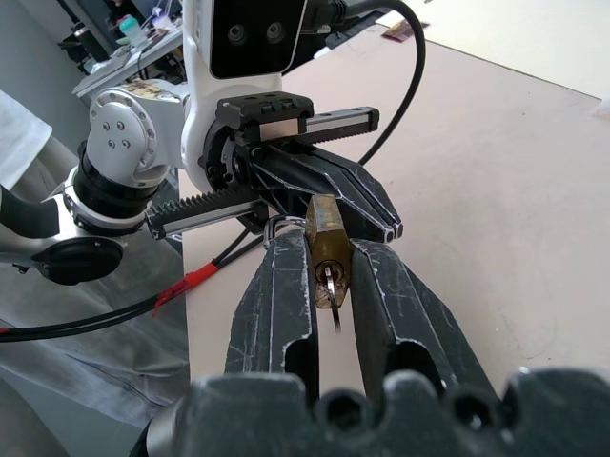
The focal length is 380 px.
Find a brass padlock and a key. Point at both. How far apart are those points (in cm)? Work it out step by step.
Brass padlock: pixel (328, 250), depth ~ 9.3 cm
Key: pixel (332, 285), depth ~ 9.7 cm
Difference across the image ~ 0.9 cm
Depth difference = 9.7 - 9.3 = 0.4 cm
Straight-line distance = sqrt(difference across the image**2 + depth difference**2) = sqrt(0.9**2 + 0.4**2) = 1.0 cm
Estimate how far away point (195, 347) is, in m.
0.299
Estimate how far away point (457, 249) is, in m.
0.259
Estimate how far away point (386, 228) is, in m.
0.120
